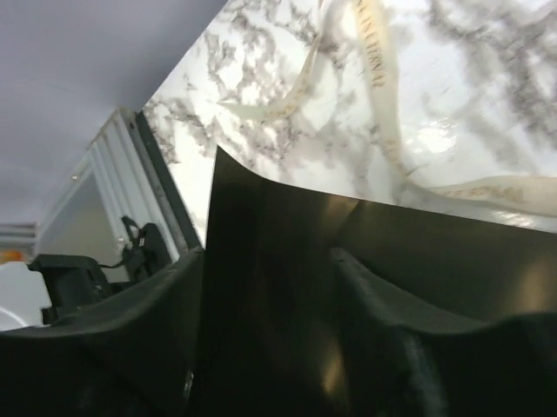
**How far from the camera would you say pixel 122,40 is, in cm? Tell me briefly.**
That's 41.1 centimeters.

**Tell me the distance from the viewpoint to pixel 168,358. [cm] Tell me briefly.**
Somewhere near 9.9 centimeters.

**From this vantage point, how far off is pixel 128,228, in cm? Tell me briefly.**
About 42.1 centimeters.

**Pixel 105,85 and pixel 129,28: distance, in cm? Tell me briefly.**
8.7 centimeters

